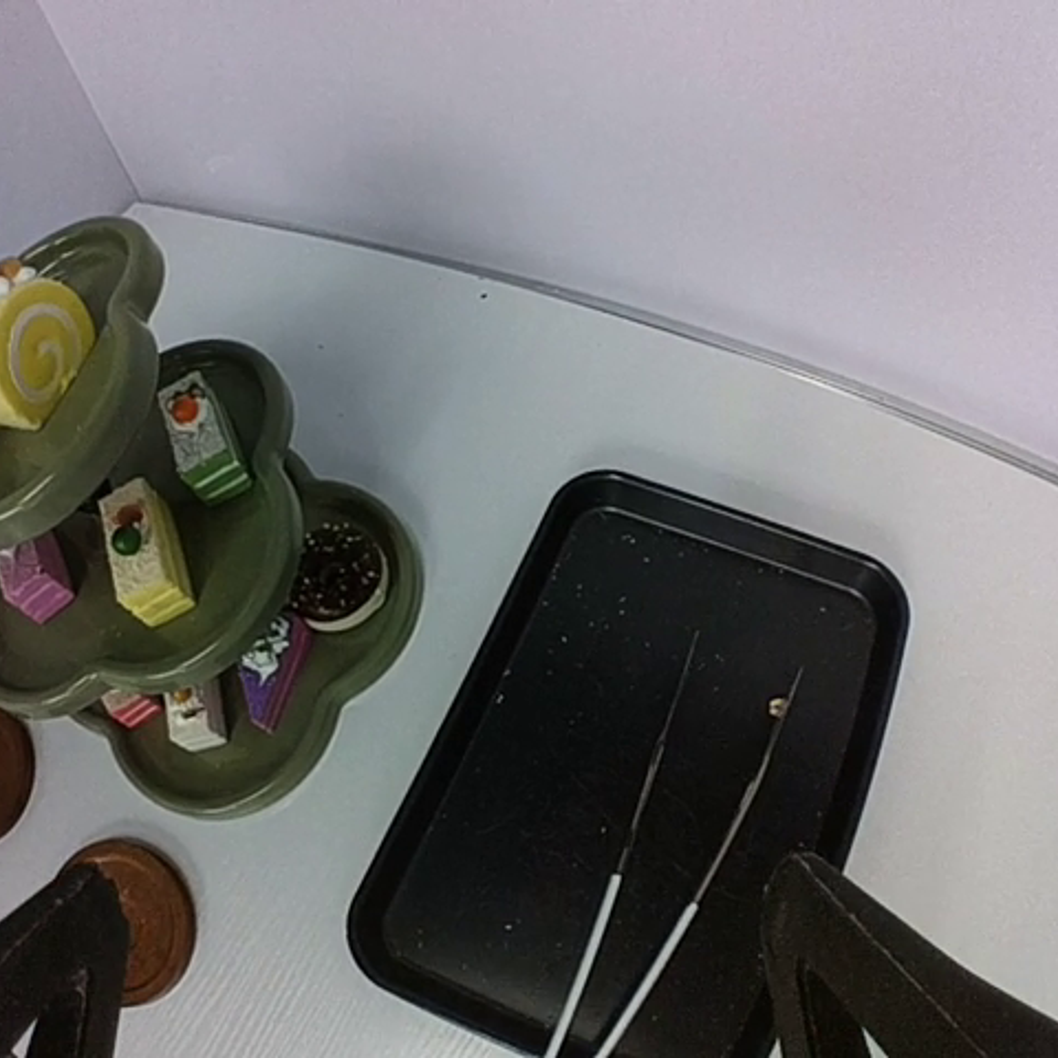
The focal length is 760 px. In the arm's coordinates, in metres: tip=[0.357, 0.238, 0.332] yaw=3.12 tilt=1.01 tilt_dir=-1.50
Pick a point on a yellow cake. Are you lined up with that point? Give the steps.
Yellow cake: at (139, 530)
Going straight down, the gripper lands at: (540, 933)
Gap right in the image: about -0.169 m
Gap up in the image: about 0.173 m
Image right, in the arm's axes = (cos(yaw), sin(yaw)) = (cos(3.12), sin(3.12)) = (-1.000, 0.022)
Image up, in the arm's axes = (-sin(yaw), cos(yaw)) = (-0.022, -1.000)
Move = gap right * image right + gap up * image up = -0.169 * (-1.000, 0.022) + 0.173 * (-0.022, -1.000) = (0.165, -0.177) m
Goal = tip + move = (0.357, 0.238) + (0.165, -0.177) = (0.522, 0.061) m
Length of the move = sqrt(0.165^2 + (-0.177)^2) = 0.242 m
Lined up (within 0.02 m)? 0.242 >= 0.02, so no
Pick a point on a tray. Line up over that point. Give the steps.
Tray: at (481, 891)
Going straight down, the gripper lands at: (540, 933)
Gap right in the image: about -0.033 m
Gap up in the image: about 0.026 m
Image right, in the arm's axes = (cos(yaw), sin(yaw)) = (cos(3.12), sin(3.12)) = (-1.000, 0.022)
Image up, in the arm's axes = (-sin(yaw), cos(yaw)) = (-0.022, -1.000)
Move = gap right * image right + gap up * image up = -0.033 * (-1.000, 0.022) + 0.026 * (-0.022, -1.000) = (0.032, -0.027) m
Goal = tip + move = (0.357, 0.238) + (0.032, -0.027) = (0.389, 0.211) m
Length of the move = sqrt(0.032^2 + (-0.027)^2) = 0.042 m
Lined up already (within 0.02 m)? 0.042 >= 0.02, so no
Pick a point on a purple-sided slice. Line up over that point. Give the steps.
Purple-sided slice: at (272, 693)
Going straight down, the gripper lands at: (540, 933)
Gap right in the image: about -0.152 m
Gap up in the image: about 0.144 m
Image right, in the arm's axes = (cos(yaw), sin(yaw)) = (cos(3.12), sin(3.12)) = (-1.000, 0.022)
Image up, in the arm's axes = (-sin(yaw), cos(yaw)) = (-0.022, -1.000)
Move = gap right * image right + gap up * image up = -0.152 * (-1.000, 0.022) + 0.144 * (-0.022, -1.000) = (0.149, -0.147) m
Goal = tip + move = (0.357, 0.238) + (0.149, -0.147) = (0.506, 0.091) m
Length of the move = sqrt(0.149^2 + (-0.147)^2) = 0.209 m
Lined up already (within 0.02 m)? 0.209 >= 0.02, so no
